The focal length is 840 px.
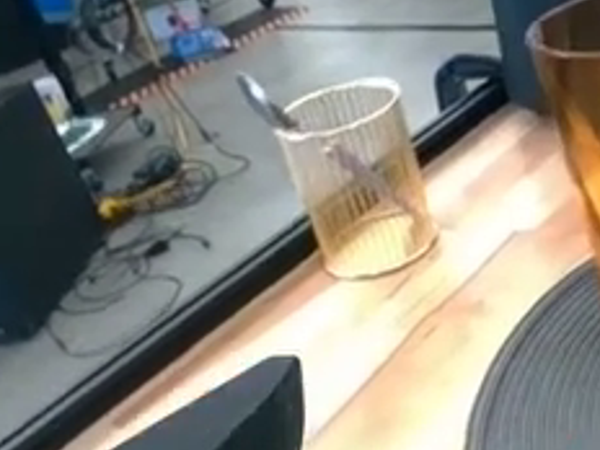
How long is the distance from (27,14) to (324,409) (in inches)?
141.62

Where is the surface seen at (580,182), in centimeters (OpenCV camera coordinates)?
(12.4, -1.9, 35.6)

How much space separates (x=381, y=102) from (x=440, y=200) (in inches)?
3.88

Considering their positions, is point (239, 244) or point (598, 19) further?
point (239, 244)

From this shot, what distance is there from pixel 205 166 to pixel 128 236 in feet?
1.646

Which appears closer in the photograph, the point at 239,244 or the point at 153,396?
the point at 153,396

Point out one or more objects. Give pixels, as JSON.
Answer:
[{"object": "pale spoon", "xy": [265, 99]}]

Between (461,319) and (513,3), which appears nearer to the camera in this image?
(461,319)

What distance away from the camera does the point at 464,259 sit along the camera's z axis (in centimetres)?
51.9

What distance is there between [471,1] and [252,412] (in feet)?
14.230

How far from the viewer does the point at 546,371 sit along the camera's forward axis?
0.401 metres

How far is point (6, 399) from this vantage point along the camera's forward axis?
2.284 m

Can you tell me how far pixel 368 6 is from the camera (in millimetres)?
4643

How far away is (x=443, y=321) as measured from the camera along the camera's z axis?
18.47 inches

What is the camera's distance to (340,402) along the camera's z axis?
0.441m

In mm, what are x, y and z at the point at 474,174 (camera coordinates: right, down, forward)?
(131, -37, 614)

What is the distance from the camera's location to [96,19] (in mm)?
3960

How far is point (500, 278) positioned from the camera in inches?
19.22
